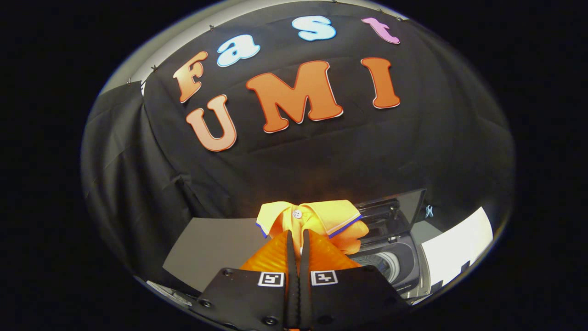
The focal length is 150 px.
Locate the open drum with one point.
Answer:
(383, 264)

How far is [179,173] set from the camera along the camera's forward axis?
2.609 feet

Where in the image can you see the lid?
(399, 207)

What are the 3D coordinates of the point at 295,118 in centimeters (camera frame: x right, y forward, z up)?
(-1.2, 64.9, 26.3)

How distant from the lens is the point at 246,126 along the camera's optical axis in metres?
0.670

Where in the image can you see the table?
(207, 248)

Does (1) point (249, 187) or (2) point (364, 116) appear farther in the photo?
(1) point (249, 187)

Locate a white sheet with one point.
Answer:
[459,243]

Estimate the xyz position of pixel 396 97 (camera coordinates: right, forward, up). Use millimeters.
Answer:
(519, 558, 426)

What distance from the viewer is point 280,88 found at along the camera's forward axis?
1.870 feet

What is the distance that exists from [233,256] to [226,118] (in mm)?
680

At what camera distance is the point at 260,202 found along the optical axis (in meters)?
0.920

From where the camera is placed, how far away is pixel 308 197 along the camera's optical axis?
2.894ft

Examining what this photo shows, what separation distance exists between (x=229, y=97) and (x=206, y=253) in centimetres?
74.9

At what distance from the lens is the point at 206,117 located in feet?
2.080

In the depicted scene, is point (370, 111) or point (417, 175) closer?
point (370, 111)

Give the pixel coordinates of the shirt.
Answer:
[317, 218]

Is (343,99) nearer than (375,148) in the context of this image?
Yes

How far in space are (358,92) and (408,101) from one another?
326 mm

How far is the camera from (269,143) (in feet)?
2.353

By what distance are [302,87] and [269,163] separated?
47.1 centimetres

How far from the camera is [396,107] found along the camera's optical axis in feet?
1.931
